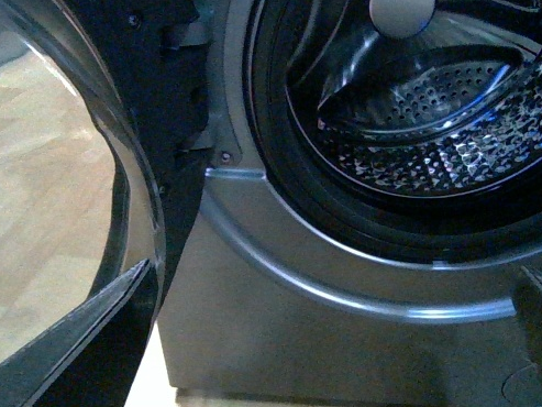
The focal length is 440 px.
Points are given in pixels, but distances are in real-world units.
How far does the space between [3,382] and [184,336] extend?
0.509 metres

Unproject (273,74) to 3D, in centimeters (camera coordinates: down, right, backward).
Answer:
(-10.7, 0.2, -36.0)

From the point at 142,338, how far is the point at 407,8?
0.778 metres

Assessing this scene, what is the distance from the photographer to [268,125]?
38.7 centimetres

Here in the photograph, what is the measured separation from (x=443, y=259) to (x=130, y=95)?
1.169 feet

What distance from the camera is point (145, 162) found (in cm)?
22.0

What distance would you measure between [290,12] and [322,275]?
27.2cm

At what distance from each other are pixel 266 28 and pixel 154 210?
7.10 inches

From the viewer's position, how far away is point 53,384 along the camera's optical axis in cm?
6.6

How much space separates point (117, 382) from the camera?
8.5cm

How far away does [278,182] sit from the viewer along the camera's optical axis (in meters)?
0.423

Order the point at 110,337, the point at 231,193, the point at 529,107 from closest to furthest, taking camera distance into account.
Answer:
the point at 110,337 → the point at 231,193 → the point at 529,107

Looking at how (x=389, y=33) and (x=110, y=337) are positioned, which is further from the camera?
(x=389, y=33)

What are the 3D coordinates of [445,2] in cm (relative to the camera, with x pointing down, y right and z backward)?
(-34.2, 29.8, -72.5)

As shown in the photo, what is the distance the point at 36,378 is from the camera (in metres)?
0.067

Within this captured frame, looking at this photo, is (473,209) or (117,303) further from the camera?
(473,209)

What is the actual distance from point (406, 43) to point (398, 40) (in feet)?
0.048

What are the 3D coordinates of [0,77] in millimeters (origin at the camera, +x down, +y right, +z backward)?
(-53, -113, -187)

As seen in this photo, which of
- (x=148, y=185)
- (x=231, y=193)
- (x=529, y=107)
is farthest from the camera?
(x=529, y=107)

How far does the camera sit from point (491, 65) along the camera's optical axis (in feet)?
2.394

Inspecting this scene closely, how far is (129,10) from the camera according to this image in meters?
0.252

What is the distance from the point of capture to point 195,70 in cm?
33.1

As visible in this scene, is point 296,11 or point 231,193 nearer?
point 296,11
